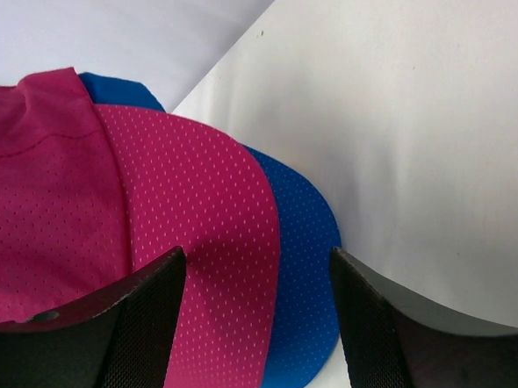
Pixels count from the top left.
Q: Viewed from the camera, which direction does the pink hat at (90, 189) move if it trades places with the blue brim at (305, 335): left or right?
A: right
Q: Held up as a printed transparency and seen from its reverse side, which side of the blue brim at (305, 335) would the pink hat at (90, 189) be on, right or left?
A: right
